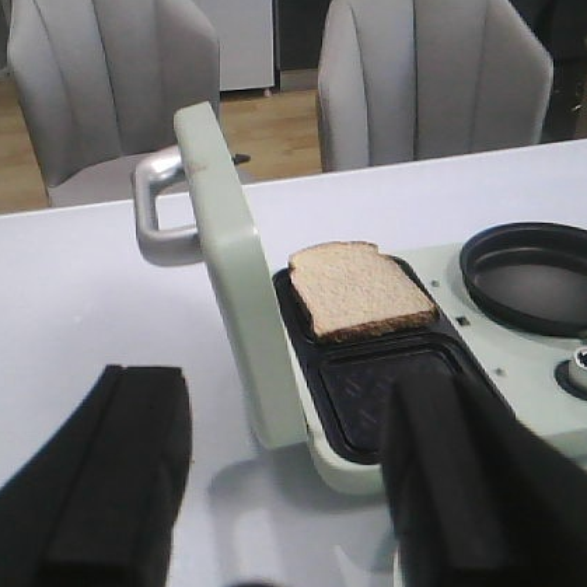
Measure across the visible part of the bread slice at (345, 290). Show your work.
Actual span ≈ 10.1 cm
Edges: (301, 301), (408, 276)
Span in the image = sqrt((408 - 301)^2 + (301 - 276)^2) = 110 px
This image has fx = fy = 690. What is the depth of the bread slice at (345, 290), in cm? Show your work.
Depth = focal length * actual span / span in the image = 690 * 10.1 / 110 = 63.4 cm
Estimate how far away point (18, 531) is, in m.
0.07
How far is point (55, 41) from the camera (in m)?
1.58
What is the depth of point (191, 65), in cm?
166.7
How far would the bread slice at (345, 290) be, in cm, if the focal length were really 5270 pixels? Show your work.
Depth = focal length * actual span / span in the image = 5270 * 10.1 / 110 = 483.9 cm
